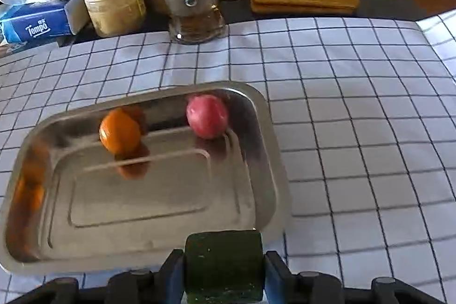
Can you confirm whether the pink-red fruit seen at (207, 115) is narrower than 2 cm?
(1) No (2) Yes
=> 1
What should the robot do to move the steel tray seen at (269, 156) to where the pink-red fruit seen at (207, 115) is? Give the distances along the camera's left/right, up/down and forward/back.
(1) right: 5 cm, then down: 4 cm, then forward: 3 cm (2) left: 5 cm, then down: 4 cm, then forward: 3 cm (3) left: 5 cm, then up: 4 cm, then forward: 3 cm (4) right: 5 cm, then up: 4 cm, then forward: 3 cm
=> 3
